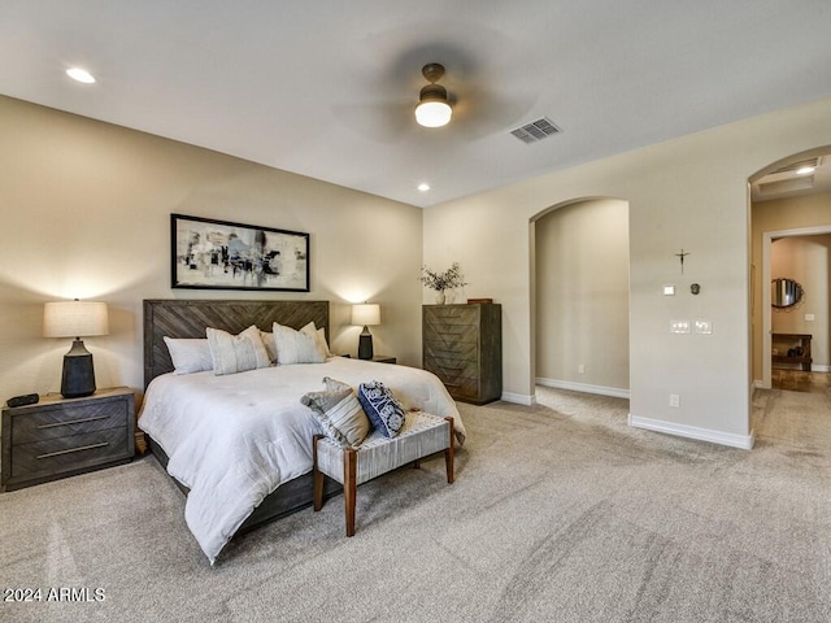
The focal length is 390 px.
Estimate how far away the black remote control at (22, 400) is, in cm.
282.1
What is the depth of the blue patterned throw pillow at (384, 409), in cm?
252.1
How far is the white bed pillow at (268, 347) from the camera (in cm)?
406.2
